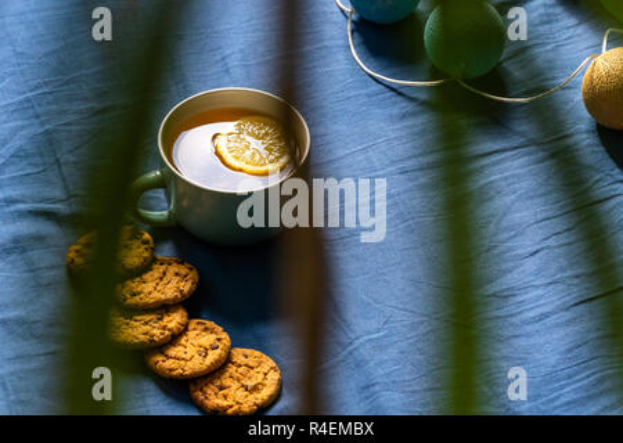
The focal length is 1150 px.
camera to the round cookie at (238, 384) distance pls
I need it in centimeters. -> 68.7 centimetres or so.
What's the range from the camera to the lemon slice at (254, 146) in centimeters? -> The depth is 75.2 centimetres.
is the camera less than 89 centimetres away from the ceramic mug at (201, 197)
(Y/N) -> Y
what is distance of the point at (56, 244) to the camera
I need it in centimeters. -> 74.5 centimetres, roughly.
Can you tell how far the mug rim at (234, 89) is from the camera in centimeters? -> Its depth is about 76.7 centimetres.
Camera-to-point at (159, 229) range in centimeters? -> The depth is 76.0 centimetres.
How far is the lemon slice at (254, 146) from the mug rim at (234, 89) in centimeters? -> It's about 4.4 centimetres.
